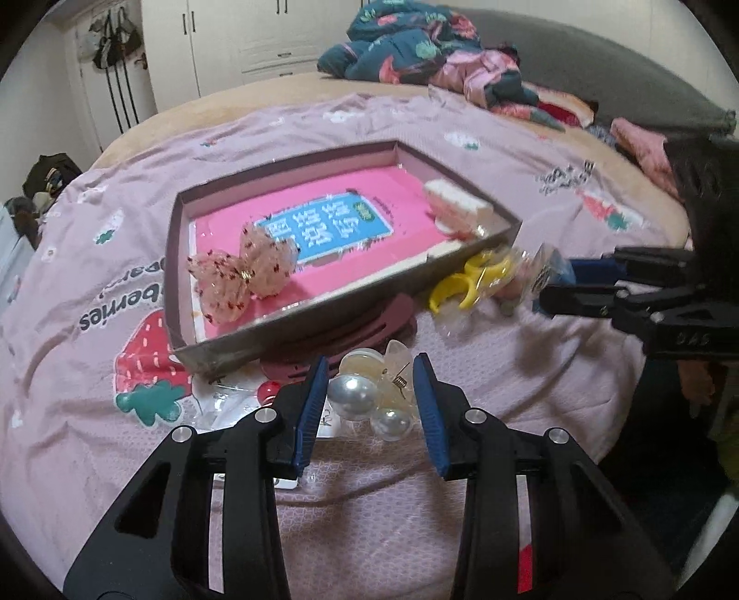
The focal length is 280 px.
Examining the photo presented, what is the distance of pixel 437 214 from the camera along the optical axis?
0.279 metres

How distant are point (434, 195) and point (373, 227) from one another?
70mm

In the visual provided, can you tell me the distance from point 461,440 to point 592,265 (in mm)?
157

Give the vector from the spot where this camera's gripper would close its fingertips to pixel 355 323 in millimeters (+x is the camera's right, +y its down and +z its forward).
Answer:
(-8, -15, 60)

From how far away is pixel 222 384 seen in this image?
0.536 ft

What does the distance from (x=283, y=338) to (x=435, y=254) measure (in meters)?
0.153

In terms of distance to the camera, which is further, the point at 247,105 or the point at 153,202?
the point at 247,105

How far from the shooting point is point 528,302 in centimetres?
15.0

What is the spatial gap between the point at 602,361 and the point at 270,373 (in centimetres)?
25.9

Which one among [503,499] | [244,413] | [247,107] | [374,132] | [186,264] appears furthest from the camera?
[247,107]

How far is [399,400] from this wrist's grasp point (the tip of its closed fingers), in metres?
0.021

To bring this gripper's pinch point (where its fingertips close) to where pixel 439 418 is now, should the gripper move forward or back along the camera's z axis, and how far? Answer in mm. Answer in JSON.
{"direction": "back", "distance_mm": 52}

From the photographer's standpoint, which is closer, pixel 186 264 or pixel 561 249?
pixel 186 264

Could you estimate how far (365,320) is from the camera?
0.624ft

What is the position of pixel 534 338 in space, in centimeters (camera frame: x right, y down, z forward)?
(12.8, 3.4, 19.1)

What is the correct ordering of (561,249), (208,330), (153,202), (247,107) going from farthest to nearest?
(247,107), (153,202), (561,249), (208,330)

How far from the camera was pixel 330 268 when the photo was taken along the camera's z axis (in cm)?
23.6

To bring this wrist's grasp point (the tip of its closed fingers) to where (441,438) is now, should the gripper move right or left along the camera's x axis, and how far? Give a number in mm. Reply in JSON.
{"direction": "right", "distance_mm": 21}

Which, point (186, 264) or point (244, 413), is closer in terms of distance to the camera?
point (244, 413)

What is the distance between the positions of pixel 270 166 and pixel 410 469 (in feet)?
1.093

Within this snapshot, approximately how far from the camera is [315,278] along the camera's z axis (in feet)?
0.748

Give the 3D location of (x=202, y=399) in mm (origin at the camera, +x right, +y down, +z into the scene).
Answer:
(-108, 69, 154)

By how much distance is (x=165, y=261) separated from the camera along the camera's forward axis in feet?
0.606

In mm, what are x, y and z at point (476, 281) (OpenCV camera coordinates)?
(75, -9, 189)

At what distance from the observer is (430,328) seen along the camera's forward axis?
199mm

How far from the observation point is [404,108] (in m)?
0.579

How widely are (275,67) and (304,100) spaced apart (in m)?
1.894
